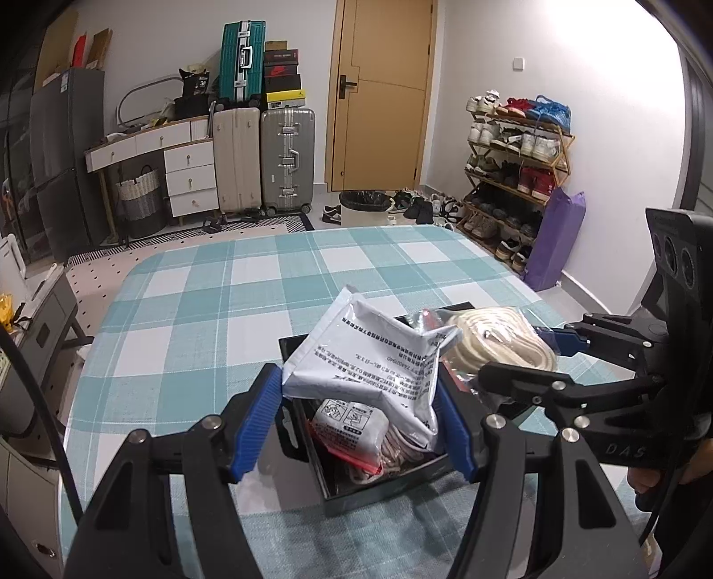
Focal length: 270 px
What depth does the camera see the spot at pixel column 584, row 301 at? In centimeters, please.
112.3

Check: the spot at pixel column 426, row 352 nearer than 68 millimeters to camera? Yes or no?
no

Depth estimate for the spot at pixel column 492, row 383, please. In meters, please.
0.133

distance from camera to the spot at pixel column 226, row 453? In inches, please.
2.5

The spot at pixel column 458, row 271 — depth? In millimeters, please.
442

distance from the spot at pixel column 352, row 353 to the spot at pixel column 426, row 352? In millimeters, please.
32

